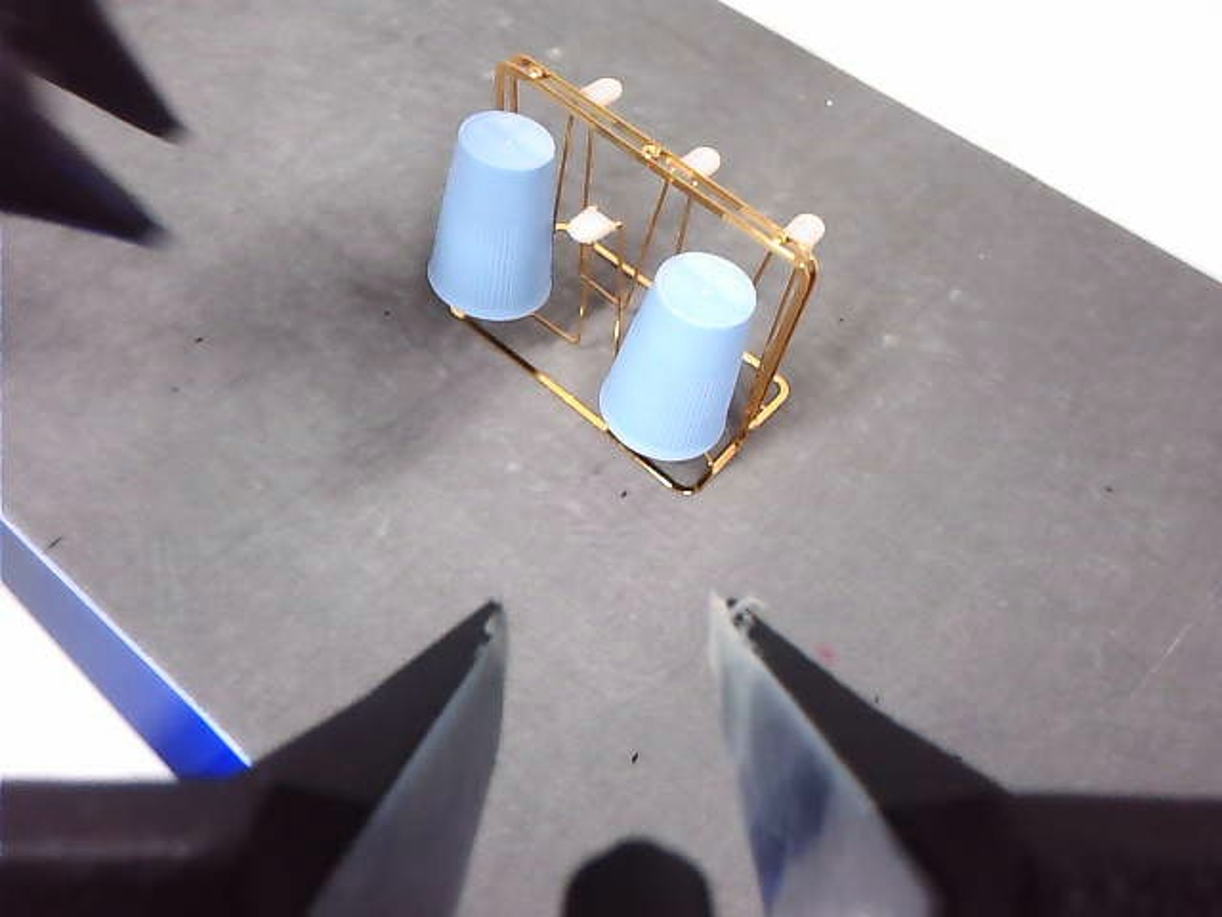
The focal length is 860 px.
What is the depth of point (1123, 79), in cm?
70.0
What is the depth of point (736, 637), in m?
0.118
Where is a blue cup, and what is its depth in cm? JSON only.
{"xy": [489, 266], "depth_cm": 51.8}
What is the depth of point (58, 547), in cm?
48.2
